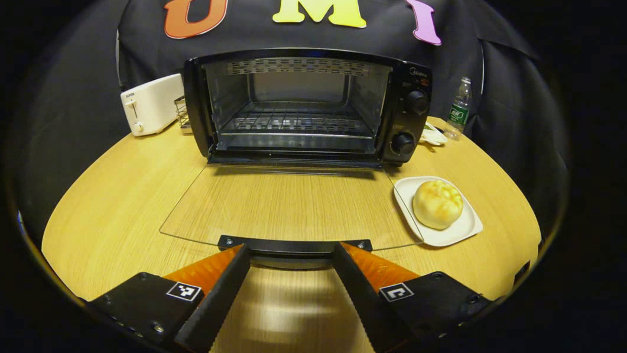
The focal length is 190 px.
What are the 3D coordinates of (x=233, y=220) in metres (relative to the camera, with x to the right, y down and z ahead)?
(-0.095, 0.061, 0.206)

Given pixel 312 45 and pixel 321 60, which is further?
pixel 312 45

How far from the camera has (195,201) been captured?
221 millimetres

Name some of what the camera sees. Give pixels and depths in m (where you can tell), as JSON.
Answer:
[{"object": "glass door", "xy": [286, 201]}, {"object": "counter", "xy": [114, 216]}, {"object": "open electric oven", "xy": [306, 107], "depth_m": 0.395}]

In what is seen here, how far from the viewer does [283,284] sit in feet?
0.501

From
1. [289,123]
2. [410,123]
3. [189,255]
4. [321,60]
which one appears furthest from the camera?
[289,123]

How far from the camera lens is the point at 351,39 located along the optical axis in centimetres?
47.4

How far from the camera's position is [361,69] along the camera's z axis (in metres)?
0.206

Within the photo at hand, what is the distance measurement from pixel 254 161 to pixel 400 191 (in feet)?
0.732

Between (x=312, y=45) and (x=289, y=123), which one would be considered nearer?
(x=289, y=123)

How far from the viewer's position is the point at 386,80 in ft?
0.661

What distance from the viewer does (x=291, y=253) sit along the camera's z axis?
0.149 metres

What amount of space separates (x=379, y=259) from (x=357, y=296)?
0.115 ft

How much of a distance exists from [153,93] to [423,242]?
2.019 feet

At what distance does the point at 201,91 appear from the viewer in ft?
0.638

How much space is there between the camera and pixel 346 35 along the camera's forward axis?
0.462m

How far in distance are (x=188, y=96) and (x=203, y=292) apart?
25.6 cm

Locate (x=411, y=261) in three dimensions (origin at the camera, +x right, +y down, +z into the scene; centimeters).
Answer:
(11.3, 10.9, 17.4)
